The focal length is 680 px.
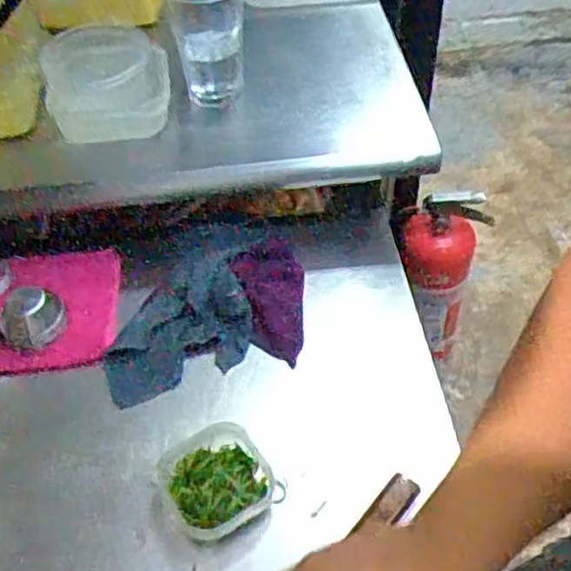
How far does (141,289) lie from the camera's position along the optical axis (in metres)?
0.693

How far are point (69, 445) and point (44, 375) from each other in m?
0.075

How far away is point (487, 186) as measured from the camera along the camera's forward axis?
1838mm

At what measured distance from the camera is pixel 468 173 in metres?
1.857

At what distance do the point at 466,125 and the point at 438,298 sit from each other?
807 mm

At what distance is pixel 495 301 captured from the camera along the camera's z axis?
5.232 ft

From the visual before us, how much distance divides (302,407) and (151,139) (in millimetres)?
315

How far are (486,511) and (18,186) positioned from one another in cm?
52.4

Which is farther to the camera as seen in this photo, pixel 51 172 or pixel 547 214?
pixel 547 214

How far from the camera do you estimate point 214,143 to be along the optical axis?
728 mm

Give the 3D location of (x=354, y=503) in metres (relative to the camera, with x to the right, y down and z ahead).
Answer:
(0.057, 0.181, 0.570)

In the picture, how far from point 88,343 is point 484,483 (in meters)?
0.410

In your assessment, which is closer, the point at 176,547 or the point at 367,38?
the point at 176,547

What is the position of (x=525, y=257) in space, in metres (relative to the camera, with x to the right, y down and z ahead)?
(0.583, -0.068, 1.666)

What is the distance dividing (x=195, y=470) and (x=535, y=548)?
284mm

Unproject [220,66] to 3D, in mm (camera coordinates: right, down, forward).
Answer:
(-71, -240, 741)

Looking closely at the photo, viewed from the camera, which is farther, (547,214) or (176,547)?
(547,214)

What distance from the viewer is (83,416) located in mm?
628

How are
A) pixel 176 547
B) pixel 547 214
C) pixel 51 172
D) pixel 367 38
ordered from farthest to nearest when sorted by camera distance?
pixel 547 214, pixel 367 38, pixel 51 172, pixel 176 547

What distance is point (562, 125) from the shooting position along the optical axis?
6.502 feet

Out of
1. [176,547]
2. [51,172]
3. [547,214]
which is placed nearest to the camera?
[176,547]

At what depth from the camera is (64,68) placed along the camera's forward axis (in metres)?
0.686

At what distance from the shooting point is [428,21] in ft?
4.101
